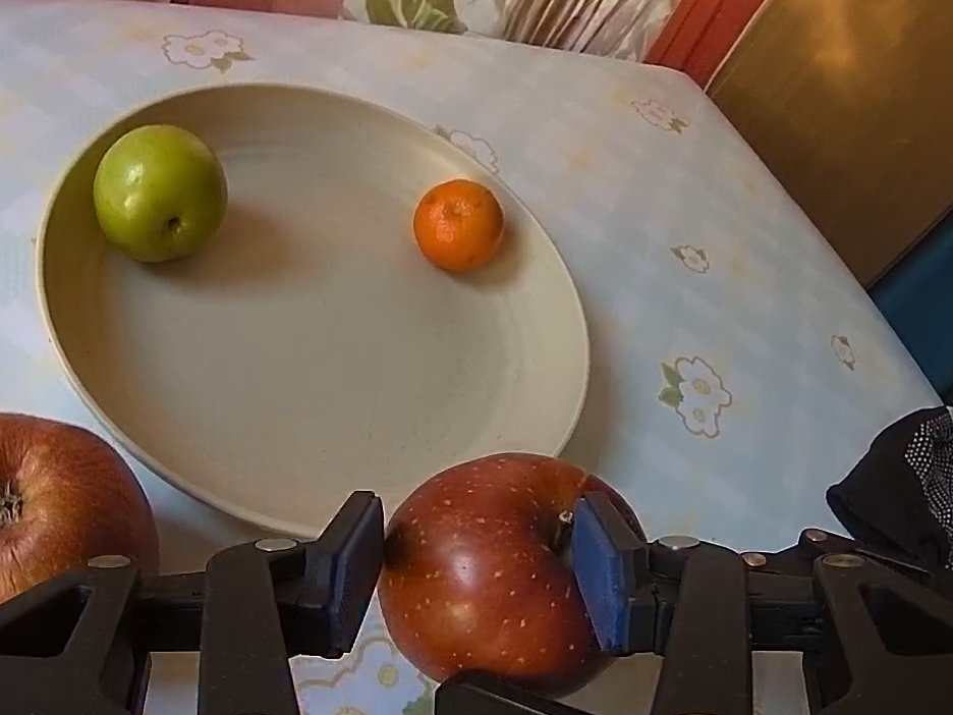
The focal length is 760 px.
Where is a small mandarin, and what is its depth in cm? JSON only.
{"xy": [458, 224], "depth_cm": 28.8}
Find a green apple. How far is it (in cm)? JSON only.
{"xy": [160, 191], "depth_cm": 22.0}
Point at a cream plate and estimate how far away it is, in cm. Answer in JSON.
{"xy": [326, 395], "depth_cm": 24.8}
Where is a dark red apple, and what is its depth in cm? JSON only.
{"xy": [494, 574], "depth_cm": 14.1}
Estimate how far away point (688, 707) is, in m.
0.064
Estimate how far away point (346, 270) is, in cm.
28.4
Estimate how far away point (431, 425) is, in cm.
25.8
